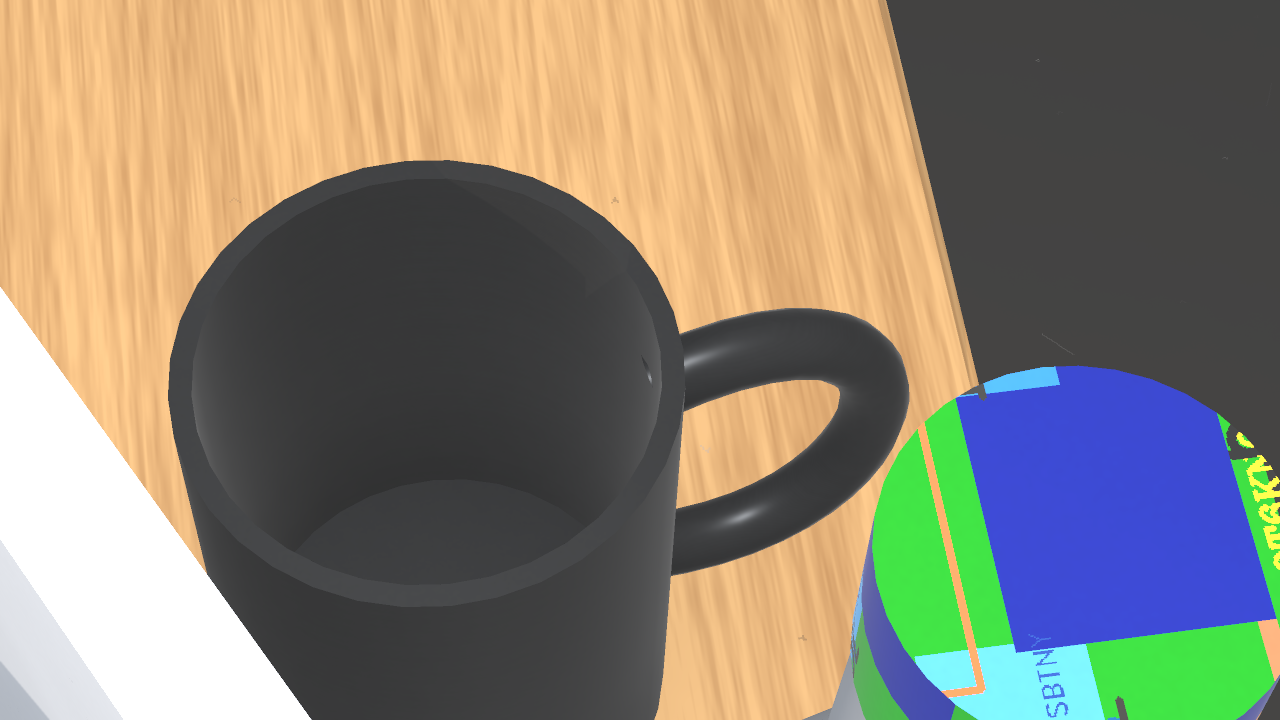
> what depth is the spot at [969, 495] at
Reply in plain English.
About 0.197 metres.
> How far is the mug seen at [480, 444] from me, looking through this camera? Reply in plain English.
Depth: 0.442 metres.
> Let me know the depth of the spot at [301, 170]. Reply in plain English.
The spot at [301, 170] sits about 0.487 metres away.
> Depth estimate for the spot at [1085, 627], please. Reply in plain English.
Around 0.192 metres.
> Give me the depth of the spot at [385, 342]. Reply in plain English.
Depth: 0.413 metres.
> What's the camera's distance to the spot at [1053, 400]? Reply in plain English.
The spot at [1053, 400] sits about 0.201 metres away.
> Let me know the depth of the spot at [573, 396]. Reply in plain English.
About 0.416 metres.
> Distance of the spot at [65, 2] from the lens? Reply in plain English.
That's 0.504 metres.
